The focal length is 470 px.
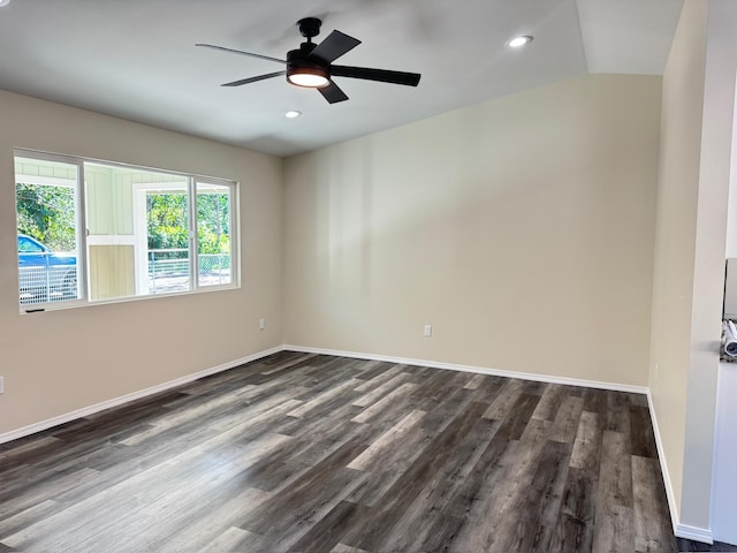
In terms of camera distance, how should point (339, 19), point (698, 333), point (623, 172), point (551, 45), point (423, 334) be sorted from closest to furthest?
point (698, 333) < point (339, 19) < point (551, 45) < point (623, 172) < point (423, 334)

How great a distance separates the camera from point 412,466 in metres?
2.93

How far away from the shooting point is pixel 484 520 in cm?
235

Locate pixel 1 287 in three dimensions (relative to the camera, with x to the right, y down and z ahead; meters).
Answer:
(-2.44, 0.07, 3.16)

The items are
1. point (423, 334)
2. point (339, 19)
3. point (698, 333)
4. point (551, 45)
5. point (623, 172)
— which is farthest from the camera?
point (423, 334)

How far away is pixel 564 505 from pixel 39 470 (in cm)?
301

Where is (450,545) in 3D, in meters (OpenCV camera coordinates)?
(0.37, 1.22, 2.15)

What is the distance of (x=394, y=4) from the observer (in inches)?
107

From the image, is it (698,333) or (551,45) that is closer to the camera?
(698,333)

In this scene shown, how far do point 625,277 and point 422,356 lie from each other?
218cm

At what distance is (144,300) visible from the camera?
166 inches

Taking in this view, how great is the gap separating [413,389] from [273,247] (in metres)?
2.56

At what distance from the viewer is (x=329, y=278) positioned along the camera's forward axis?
5.75m

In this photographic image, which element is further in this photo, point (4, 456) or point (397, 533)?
point (4, 456)

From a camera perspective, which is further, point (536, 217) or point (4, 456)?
point (536, 217)

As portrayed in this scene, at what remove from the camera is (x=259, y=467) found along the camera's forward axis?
9.51 feet

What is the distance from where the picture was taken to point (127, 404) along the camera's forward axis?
3.99 meters

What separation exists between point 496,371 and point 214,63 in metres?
3.77

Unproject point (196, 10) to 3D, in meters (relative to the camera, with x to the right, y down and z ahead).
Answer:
(-0.91, -1.40, 2.51)

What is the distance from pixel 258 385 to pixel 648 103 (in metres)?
4.37

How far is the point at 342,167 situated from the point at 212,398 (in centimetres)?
293

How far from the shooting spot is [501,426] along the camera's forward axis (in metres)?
3.54

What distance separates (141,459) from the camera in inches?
118
